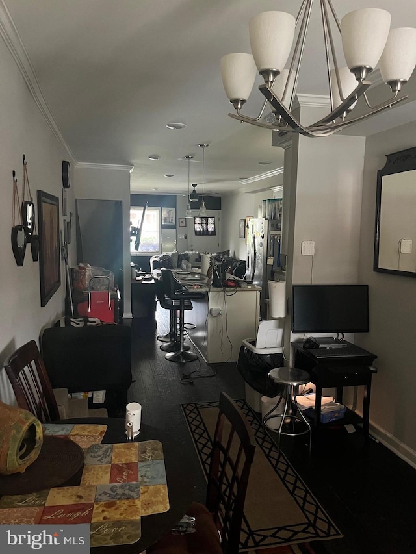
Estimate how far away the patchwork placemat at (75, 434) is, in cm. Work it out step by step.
Edges: (44, 434), (104, 434)
True span ~ 25.5 cm
Span in pixels = 104 - 44 = 60 px
Focal length ~ 390 px
Distance = focal length * true span / span in pixels = 390 * 25.5 / 60 = 165.8 cm
